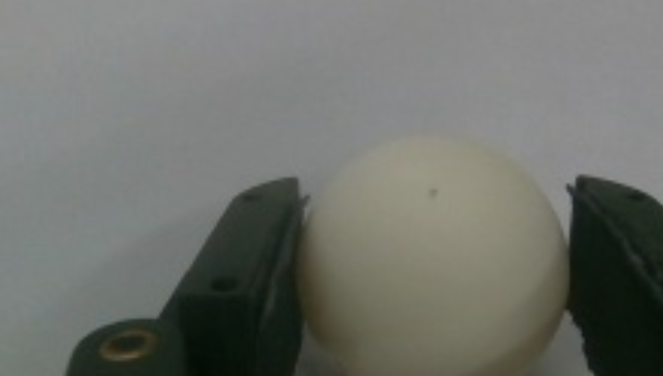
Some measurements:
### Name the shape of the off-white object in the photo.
Round, like a sphere.

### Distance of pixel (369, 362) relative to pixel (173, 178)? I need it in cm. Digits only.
6.6

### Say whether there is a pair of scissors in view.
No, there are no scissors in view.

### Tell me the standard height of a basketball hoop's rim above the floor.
10 feet (about 3.05 m).

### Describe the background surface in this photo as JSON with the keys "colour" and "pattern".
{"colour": "grey", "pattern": "plain"}

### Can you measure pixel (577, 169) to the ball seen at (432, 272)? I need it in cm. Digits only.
7.9

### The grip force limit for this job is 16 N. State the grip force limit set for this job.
The grip force limit is 16 N.

